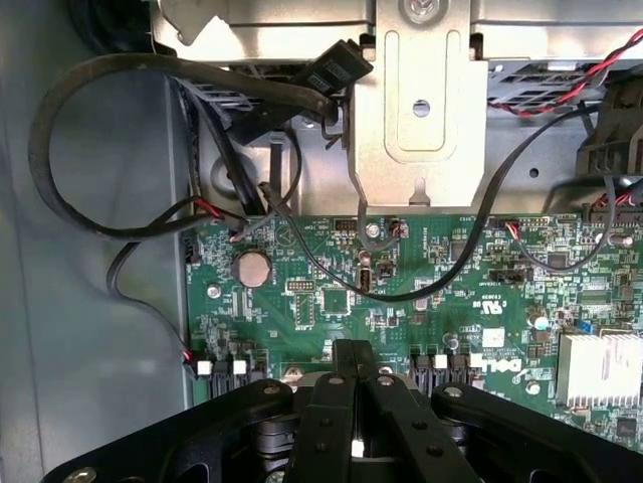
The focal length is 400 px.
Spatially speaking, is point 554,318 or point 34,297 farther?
point 554,318

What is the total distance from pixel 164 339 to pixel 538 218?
222 mm

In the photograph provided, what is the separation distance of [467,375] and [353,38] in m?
0.197

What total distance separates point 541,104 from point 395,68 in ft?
0.409

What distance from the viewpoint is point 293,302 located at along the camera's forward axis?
0.781 ft

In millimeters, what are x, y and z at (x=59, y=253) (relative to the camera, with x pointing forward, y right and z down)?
(118, -79, 2)

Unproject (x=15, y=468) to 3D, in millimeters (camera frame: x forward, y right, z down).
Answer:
(104, -81, 59)

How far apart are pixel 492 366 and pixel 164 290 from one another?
0.199 m

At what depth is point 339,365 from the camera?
12.9 cm

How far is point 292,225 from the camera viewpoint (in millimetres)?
195

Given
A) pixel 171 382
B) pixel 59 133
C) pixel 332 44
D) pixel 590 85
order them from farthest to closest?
1. pixel 171 382
2. pixel 590 85
3. pixel 332 44
4. pixel 59 133

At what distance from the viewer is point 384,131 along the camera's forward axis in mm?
144

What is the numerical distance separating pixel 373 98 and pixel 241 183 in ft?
0.378

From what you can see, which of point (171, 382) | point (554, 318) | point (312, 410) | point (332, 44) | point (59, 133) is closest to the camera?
point (312, 410)

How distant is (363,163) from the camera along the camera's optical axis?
14.5 cm

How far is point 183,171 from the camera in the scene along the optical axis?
0.756 ft

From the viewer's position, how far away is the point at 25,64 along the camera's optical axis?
113 millimetres

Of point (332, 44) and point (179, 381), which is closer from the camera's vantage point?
point (332, 44)

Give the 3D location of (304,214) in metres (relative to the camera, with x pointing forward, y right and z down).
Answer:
(0.243, -0.010, -0.019)

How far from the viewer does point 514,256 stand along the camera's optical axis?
0.767 feet

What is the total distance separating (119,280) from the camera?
158 millimetres

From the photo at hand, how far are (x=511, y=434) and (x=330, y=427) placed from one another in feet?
0.135

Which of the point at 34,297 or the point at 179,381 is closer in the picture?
the point at 34,297
